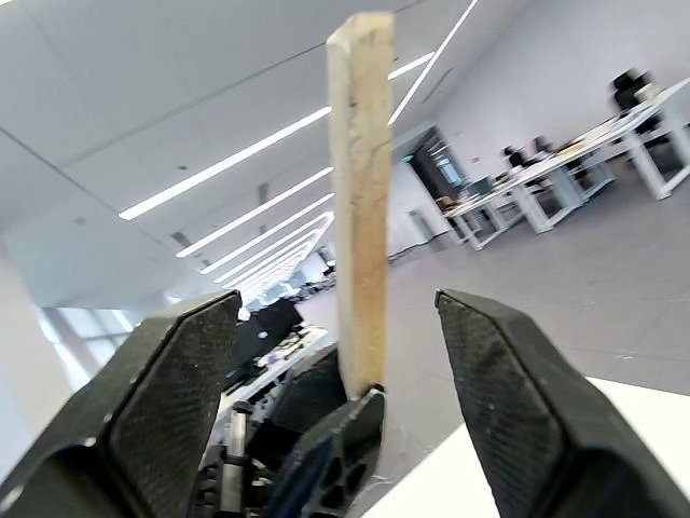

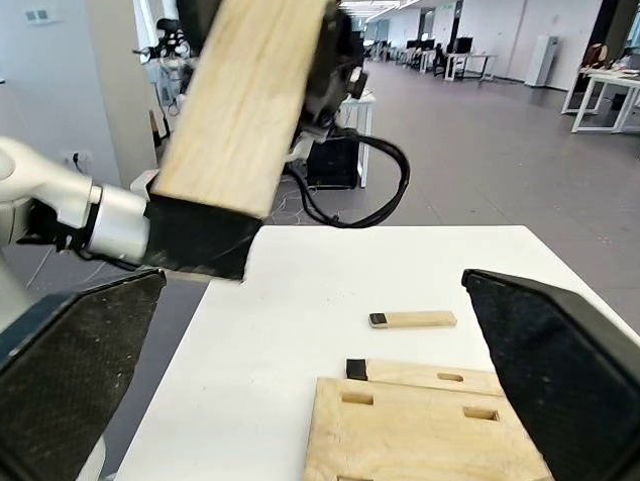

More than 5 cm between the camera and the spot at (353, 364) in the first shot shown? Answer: yes
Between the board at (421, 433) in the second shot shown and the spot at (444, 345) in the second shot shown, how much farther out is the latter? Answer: 12.6 cm
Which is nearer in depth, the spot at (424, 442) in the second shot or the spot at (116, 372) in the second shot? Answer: the spot at (116, 372) in the second shot
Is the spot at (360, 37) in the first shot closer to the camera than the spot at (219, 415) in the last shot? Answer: yes
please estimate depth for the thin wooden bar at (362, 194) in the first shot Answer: 8.9 cm
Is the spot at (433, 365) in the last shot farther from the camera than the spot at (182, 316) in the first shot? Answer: yes
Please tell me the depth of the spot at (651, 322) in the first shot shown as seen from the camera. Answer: 147.4 cm
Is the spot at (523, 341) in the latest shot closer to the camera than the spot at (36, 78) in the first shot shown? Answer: yes
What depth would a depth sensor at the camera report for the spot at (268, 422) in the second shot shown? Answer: 35.2 cm
